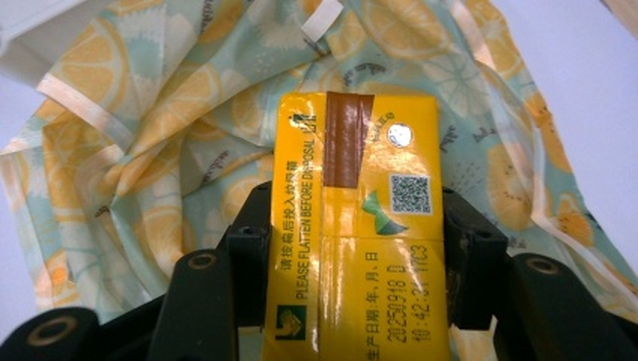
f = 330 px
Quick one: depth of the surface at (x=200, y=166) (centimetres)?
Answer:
17.2 cm.
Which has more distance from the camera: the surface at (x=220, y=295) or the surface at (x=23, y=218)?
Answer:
The surface at (x=23, y=218), by depth.
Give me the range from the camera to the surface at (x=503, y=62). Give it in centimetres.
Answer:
Estimated at 17.0 cm.
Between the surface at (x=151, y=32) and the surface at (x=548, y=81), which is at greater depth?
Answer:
I'd go with the surface at (x=548, y=81).
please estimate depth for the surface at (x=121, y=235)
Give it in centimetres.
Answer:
12.7 cm.
